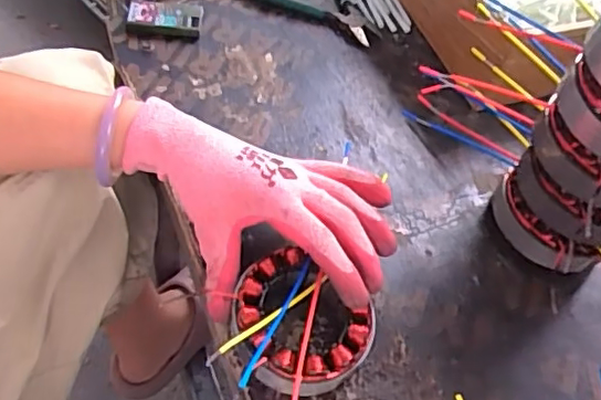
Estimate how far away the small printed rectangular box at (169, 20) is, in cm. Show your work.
Opposite edges: (126, 16), (202, 22)
Physical span ≈ 7.0 cm
Span in pixels = √((202 − 126)² + (22 − 16)²) = 76 px
Focal length ≈ 630 px
Distance from the camera = focal length × physical span / span in pixels = 630 × 7.0 / 76 = 58.0 cm
